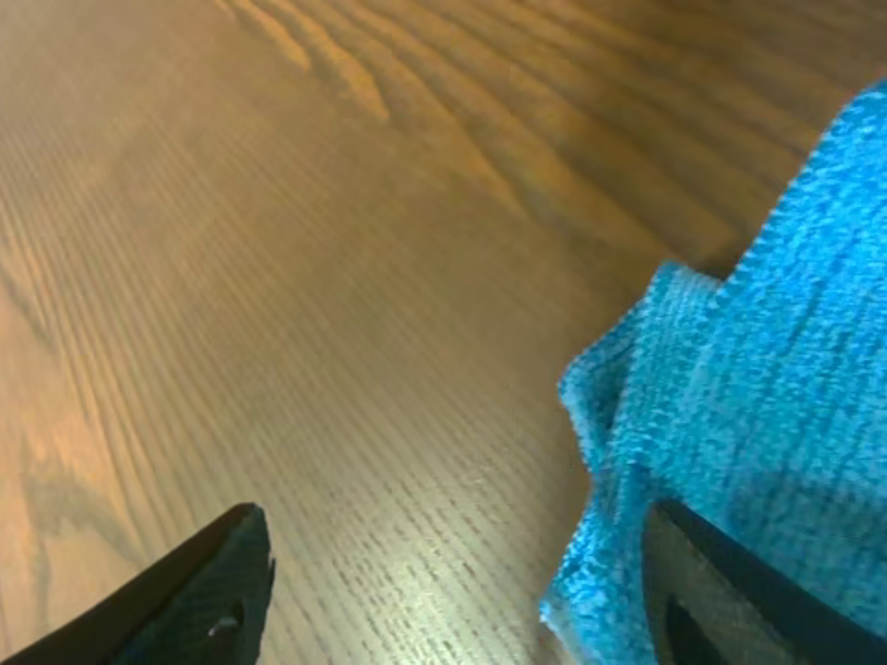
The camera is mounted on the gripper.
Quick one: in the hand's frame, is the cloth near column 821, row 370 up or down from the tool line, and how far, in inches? 0.8 inches up
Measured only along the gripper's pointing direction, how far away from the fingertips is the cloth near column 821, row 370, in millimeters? 21 millimeters
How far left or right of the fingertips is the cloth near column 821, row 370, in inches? 2.6 inches to the right
